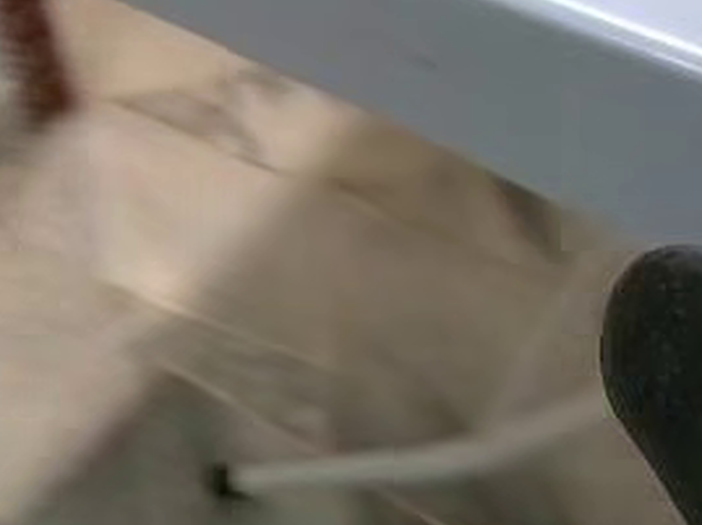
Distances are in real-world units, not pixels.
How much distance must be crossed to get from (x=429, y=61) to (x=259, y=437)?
2.563ft

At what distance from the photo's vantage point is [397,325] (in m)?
1.003

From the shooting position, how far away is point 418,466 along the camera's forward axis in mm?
837

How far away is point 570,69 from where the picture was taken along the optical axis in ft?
0.563

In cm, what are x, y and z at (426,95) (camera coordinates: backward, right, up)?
(-19.3, 1.3, 3.0)

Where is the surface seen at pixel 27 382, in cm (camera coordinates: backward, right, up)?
(-96.8, -30.3, -11.2)

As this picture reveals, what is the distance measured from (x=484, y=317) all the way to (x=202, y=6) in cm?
81.4

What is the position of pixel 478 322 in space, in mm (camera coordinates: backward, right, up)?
(-1005, 114, -55)

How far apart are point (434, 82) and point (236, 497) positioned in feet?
2.517

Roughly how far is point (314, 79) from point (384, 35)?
0.023 m

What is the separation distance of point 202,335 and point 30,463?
194 millimetres

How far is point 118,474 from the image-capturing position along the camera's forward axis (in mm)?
920

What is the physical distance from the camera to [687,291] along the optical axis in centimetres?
9.8

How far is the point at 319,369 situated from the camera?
97.5 centimetres

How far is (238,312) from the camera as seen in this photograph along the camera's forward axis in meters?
1.011

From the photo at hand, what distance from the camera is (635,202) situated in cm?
18.1

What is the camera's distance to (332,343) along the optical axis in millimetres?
991
